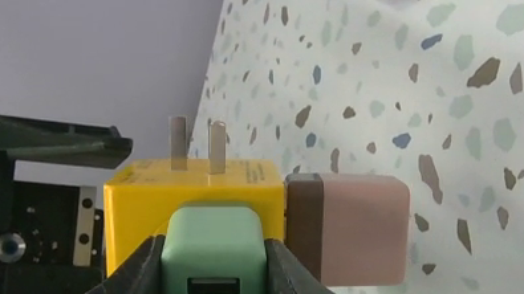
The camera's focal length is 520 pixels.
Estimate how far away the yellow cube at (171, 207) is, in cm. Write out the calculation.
Actual size ≈ 5.9 cm
Opposite edges: (105, 221), (283, 185)
Size in the image = √((283 − 105)² + (221 − 185)²) = 182 px
Depth = focal length × actual size / size in the image = 520 × 5.9 / 182 = 16.9 cm
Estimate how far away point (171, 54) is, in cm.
71.0
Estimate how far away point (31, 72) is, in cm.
67.7
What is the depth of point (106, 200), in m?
0.17
